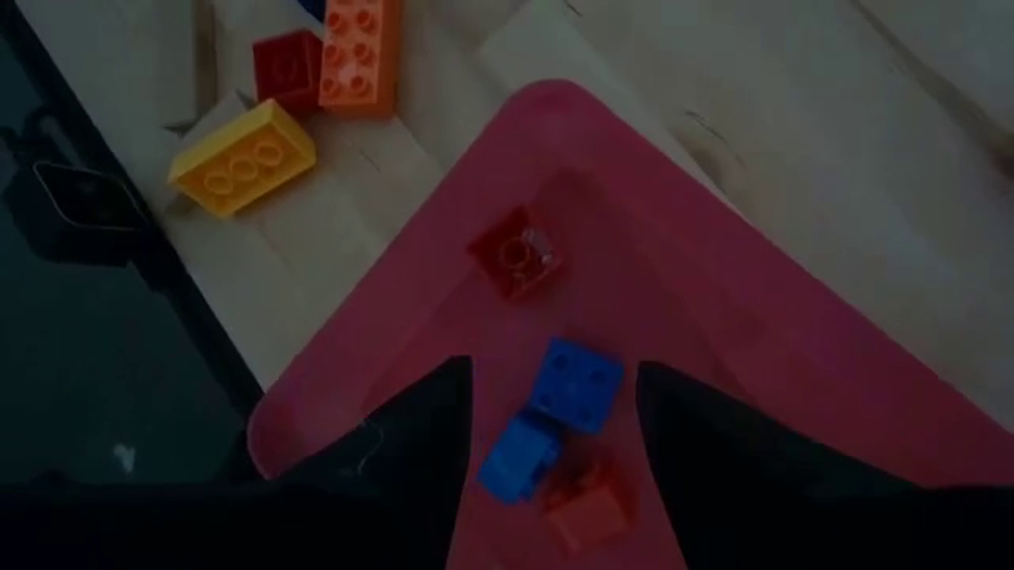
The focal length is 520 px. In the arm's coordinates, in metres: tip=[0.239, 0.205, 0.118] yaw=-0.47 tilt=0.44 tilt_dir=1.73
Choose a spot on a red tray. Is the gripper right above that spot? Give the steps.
Red tray: pixel (677, 292)
Going straight down, the gripper lands at: (611, 327)
Gap right in the image ≈ 0.029 m
Gap up in the image ≈ 0.017 m
Image right, in the arm's axes = (cos(yaw), sin(yaw)) = (cos(-0.47), sin(-0.47)) = (0.892, -0.453)
Image up, in the arm's axes = (-sin(yaw), cos(yaw)) = (0.453, 0.892)
Move = gap right × image right + gap up × image up = 0.029 × (0.892, -0.453) + 0.017 × (0.453, 0.892) = (0.034, 0.002) m
Goal = tip + move = (0.239, 0.205) + (0.034, 0.002) = (0.273, 0.207) m
Distance to move = √(0.034² + 0.002²) = 0.034 m
Lined up (within 0.02 m)? 0.034 ≥ 0.02, so no
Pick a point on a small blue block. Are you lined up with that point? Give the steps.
Small blue block: pixel (579, 380)
Going straight down, the gripper lands at: (611, 327)
Gap right in the image ≈ -0.011 m
Gap up in the image ≈ -0.020 m
Image right, in the arm's axes = (cos(yaw), sin(yaw)) = (cos(-0.47), sin(-0.47)) = (0.892, -0.453)
Image up, in the arm's axes = (-sin(yaw), cos(yaw)) = (0.453, 0.892)
Move = gap right × image right + gap up × image up = -0.011 × (0.892, -0.453) + (-0.020) × (0.453, 0.892) = (-0.019, -0.013) m
Goal = tip + move = (0.239, 0.205) + (-0.019, -0.013) = (0.220, 0.192) m
Distance to move = √((-0.019)² + (-0.013)²) = 0.023 m
Lined up (within 0.02 m)? 0.023 ≥ 0.02, so no
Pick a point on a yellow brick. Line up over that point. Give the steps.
Yellow brick: pixel (259, 151)
Going straight down, the gripper lands at: (611, 327)
Gap right in the image ≈ -0.170 m
Gap up in the image ≈ 0.084 m
Image right, in the arm's axes = (cos(yaw), sin(yaw)) = (cos(-0.47), sin(-0.47)) = (0.892, -0.453)
Image up, in the arm's axes = (-sin(yaw), cos(yaw)) = (0.453, 0.892)
Move = gap right × image right + gap up × image up = -0.170 × (0.892, -0.453) + 0.084 × (0.453, 0.892) = (-0.114, 0.152) m
Goal = tip + move = (0.239, 0.205) + (-0.114, 0.152) = (0.125, 0.357) m
Distance to move = √((-0.114)² + 0.152²) = 0.190 m
Already lined up (within 0.02 m)? 0.190 ≥ 0.02, so no
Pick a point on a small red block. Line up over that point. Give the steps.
Small red block: pixel (287, 54)
Going straight down, the gripper lands at: (611, 327)
Gap right in the image ≈ -0.157 m
Gap up in the image ≈ 0.133 m
Image right, in the arm's axes = (cos(yaw), sin(yaw)) = (cos(-0.47), sin(-0.47)) = (0.892, -0.453)
Image up, in the arm's axes = (-sin(yaw), cos(yaw)) = (0.453, 0.892)
Move = gap right × image right + gap up × image up = -0.157 × (0.892, -0.453) + 0.133 × (0.453, 0.892) = (-0.080, 0.190) m
Goal = tip + move = (0.239, 0.205) + (-0.080, 0.190) = (0.159, 0.395) m
Distance to move = √((-0.080)² + 0.190²) = 0.206 m
Already lined up (within 0.02 m)? 0.206 ≥ 0.02, so no
